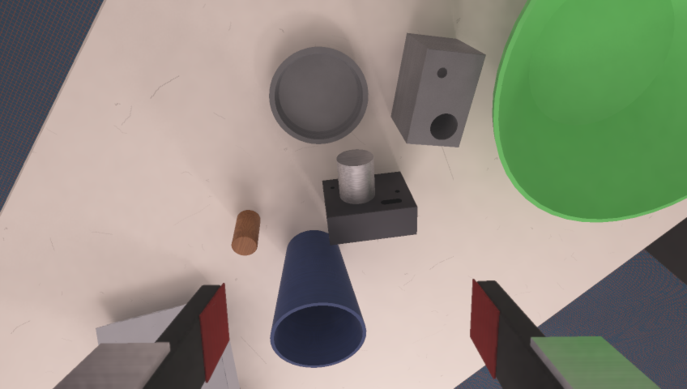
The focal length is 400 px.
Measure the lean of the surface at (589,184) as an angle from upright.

About 39 deg

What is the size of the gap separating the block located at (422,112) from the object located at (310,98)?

About 2.5 centimetres

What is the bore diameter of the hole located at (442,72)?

About 0.7 centimetres

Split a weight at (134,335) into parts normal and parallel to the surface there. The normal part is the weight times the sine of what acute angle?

About 51 deg

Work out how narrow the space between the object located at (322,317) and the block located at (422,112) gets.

About 12.7 centimetres

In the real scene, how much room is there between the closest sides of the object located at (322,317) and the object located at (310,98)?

About 9.8 centimetres

